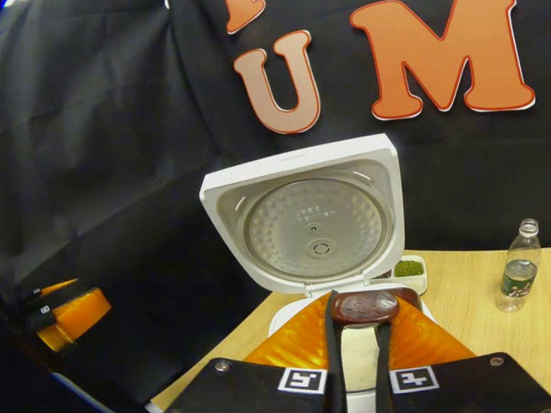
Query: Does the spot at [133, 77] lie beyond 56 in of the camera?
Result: No
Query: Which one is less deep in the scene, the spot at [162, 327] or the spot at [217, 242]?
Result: The spot at [162, 327]
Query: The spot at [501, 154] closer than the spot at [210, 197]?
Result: No
